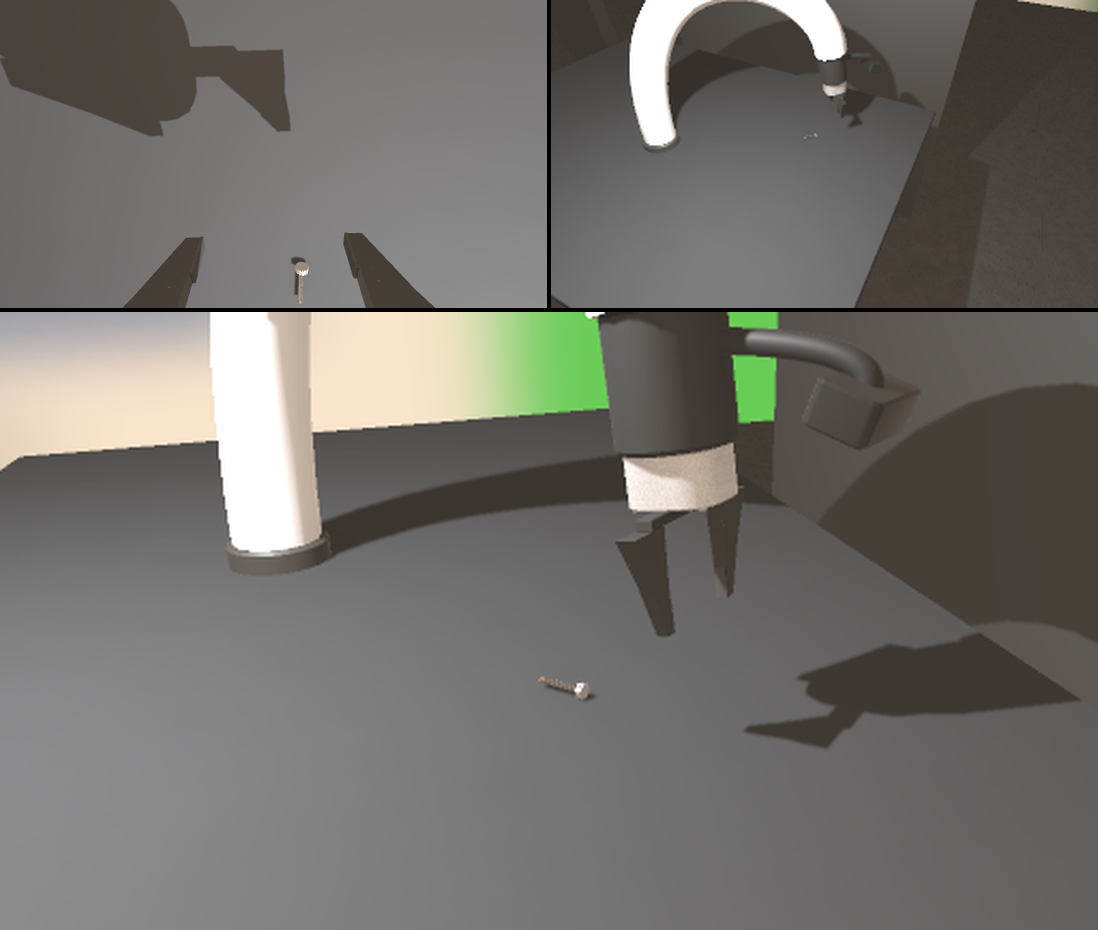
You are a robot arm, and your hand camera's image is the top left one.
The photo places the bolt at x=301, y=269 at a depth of 203 mm.
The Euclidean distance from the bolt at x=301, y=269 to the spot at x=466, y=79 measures 163 mm.
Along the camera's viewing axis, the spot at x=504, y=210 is 198 mm out.
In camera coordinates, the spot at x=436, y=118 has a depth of 174 mm.
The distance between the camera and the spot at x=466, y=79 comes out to 166 mm.
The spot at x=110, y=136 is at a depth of 175 mm.
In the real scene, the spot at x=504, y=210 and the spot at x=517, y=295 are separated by 86 mm, point to point.
